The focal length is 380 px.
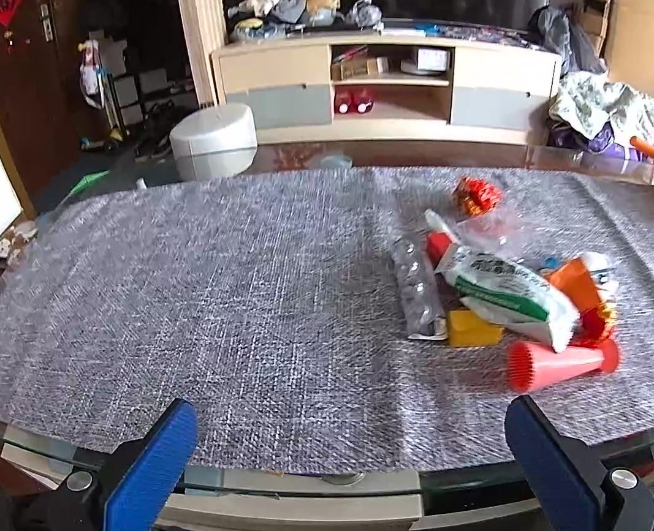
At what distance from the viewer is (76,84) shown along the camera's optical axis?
1.74 metres

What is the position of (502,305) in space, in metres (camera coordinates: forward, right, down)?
(0.251, 0.127, 0.028)

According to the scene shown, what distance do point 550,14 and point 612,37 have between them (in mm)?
345

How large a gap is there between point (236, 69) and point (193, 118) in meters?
0.29

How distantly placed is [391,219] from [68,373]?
0.36 m

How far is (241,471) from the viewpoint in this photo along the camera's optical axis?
0.687 feet

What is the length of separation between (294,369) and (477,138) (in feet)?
5.13

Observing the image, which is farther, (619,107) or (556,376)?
(619,107)

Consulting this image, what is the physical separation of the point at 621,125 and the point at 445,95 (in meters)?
0.82

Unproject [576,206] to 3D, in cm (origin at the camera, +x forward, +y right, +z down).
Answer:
(41.2, 32.3, -8.4)

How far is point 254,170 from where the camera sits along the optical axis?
1.765ft

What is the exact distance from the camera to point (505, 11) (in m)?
1.43

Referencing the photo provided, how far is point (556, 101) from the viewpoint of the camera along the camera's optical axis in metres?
1.32

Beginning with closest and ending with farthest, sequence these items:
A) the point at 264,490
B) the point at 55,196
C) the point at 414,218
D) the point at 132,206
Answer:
the point at 264,490
the point at 414,218
the point at 132,206
the point at 55,196

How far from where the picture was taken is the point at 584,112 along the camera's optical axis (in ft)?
4.15

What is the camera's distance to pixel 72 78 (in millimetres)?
1708

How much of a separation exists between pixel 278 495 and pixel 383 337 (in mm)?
139

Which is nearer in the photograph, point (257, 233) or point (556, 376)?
point (556, 376)

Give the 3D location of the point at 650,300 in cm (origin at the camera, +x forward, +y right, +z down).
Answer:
(27.9, 32.7, 2.8)

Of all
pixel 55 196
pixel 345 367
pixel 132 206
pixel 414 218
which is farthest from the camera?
pixel 55 196

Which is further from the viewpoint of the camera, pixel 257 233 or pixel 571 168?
pixel 571 168

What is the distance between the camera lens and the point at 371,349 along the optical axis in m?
0.27

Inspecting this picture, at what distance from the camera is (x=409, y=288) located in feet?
0.98
